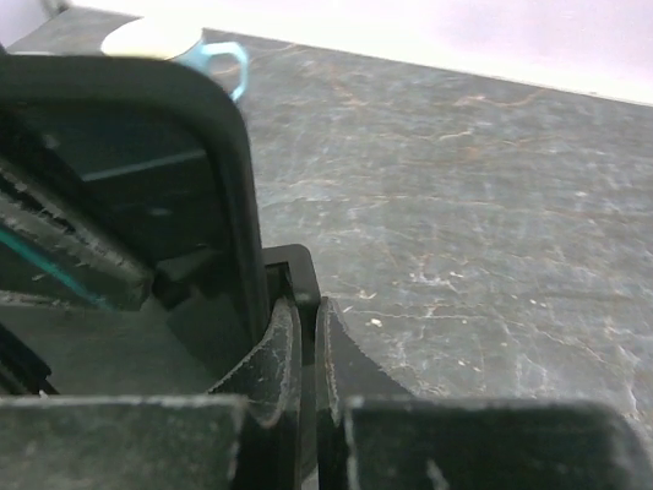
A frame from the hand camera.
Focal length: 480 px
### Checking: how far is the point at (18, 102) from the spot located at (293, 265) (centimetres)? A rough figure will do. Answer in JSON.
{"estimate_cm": 9}

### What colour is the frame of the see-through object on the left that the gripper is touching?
The frame is black.

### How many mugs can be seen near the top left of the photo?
There is one mug.

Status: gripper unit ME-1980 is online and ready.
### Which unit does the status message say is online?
The unit that is online is ME-1980.

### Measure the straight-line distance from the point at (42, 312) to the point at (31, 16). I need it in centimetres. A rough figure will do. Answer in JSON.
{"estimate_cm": 80}

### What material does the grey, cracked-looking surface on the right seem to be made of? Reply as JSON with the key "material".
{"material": "stone"}

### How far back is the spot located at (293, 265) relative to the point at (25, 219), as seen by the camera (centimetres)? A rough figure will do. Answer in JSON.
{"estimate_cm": 6}

